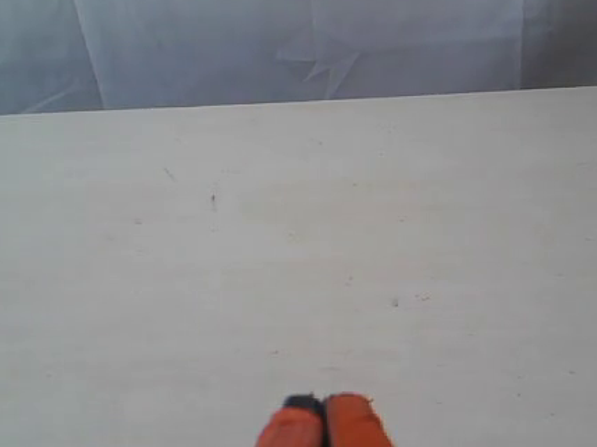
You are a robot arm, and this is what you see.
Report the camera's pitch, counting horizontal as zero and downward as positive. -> 33 deg
